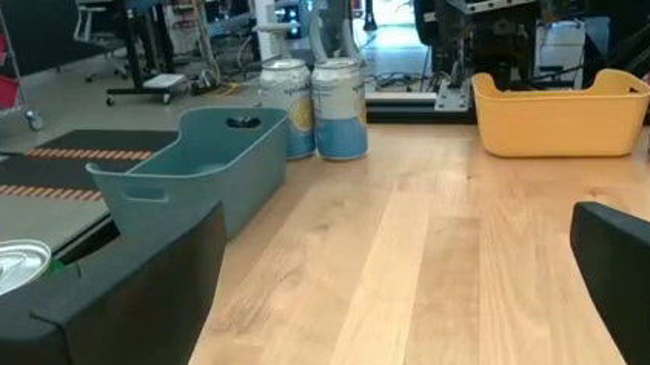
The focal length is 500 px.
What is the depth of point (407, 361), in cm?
32.4
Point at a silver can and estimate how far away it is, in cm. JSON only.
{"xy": [284, 85], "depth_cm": 62.0}
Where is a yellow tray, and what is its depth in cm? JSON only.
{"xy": [584, 122], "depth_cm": 58.5}
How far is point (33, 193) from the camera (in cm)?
267.1
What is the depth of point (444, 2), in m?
0.559
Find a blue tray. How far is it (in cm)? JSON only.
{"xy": [239, 165], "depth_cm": 45.7}
